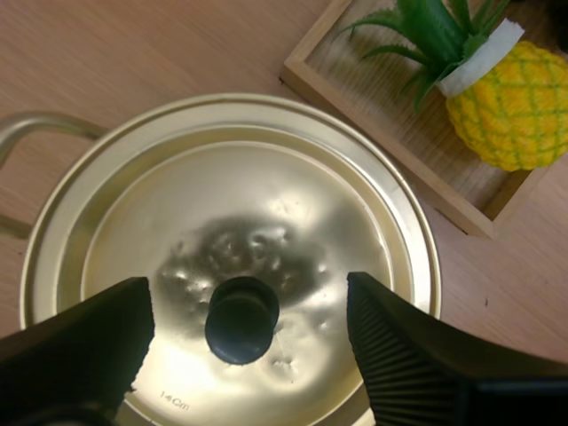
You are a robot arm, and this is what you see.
> Does pixel column 129, row 337 appear deeper in the image than the lid at column 221, row 204?
no
> How far off is pixel column 172, row 252 from whoever took this picture (inches)?
5 in
> What's the 3D distance pixel column 82, row 409 to the lid at column 221, row 204 (inches)?
3 in
> Is pixel column 37, row 43 or pixel column 282, row 335 the nearer one?
pixel column 282, row 335
> distance camera pixel column 271, row 113
[inches]
5 in
> What distance separates pixel column 282, row 335 from pixel column 534, row 243 (inches)?
8 in
> the depth at pixel column 534, row 243 (inches)?
9 in
